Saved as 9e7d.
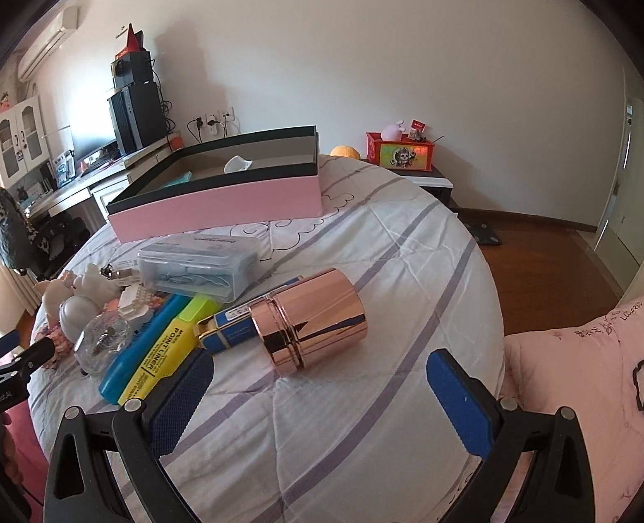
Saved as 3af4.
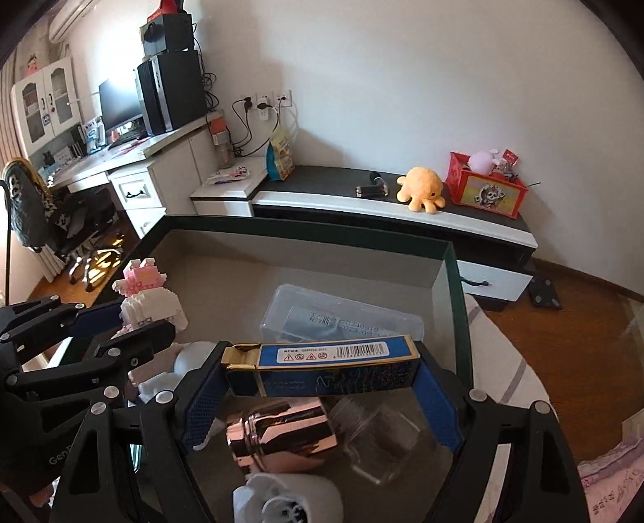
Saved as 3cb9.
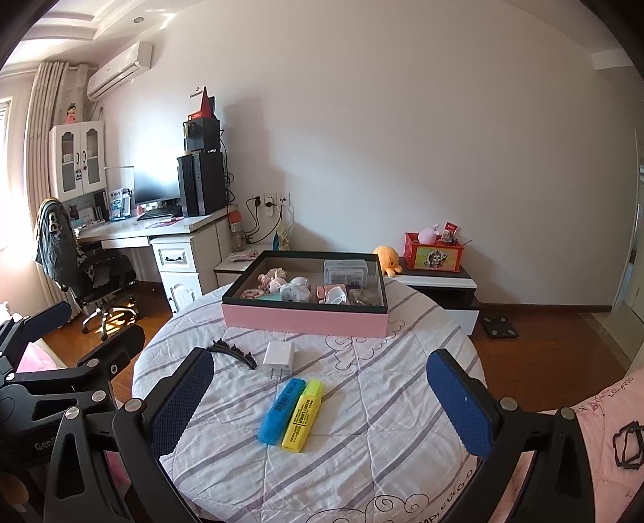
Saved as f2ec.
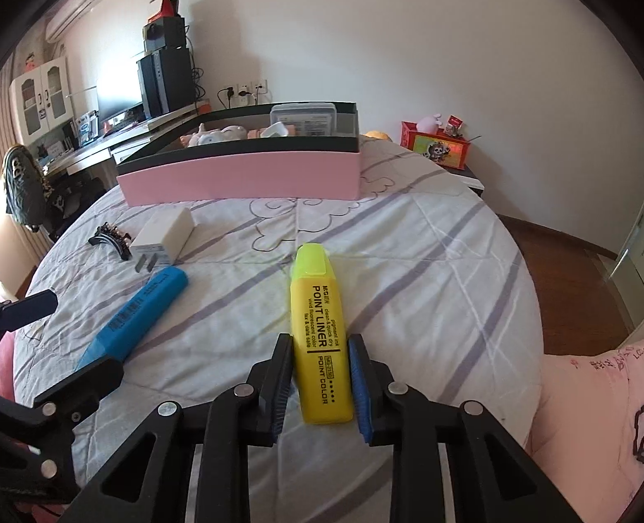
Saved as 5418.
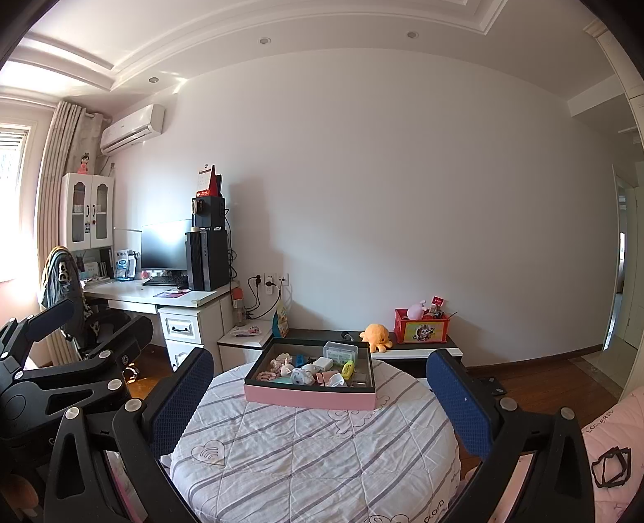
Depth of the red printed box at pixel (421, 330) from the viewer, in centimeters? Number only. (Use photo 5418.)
146.1
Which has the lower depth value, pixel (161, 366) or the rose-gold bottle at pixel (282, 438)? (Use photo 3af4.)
rose-gold bottle at pixel (282, 438)
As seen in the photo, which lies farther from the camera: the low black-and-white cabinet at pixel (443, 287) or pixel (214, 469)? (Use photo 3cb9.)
low black-and-white cabinet at pixel (443, 287)
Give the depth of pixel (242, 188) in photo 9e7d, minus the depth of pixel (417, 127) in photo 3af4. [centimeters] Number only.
-70.9
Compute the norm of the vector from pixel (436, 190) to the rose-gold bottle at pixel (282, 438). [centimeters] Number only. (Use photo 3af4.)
95.2
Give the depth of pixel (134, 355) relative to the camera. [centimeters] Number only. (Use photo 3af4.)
9.5
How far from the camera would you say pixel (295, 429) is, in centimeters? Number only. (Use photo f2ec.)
9.0
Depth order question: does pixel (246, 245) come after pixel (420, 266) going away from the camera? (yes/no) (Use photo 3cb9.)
yes
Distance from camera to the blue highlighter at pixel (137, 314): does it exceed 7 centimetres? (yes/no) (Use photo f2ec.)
yes
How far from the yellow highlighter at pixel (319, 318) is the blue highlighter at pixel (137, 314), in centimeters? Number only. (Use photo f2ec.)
10.8
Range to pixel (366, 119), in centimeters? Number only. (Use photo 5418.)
159.7
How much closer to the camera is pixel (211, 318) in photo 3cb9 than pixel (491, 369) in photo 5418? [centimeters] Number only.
116.4
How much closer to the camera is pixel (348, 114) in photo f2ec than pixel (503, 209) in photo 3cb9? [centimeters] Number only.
101.5
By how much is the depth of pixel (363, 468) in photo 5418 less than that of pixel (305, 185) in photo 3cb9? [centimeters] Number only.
123.8
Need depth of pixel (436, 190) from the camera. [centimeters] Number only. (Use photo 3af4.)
86.2
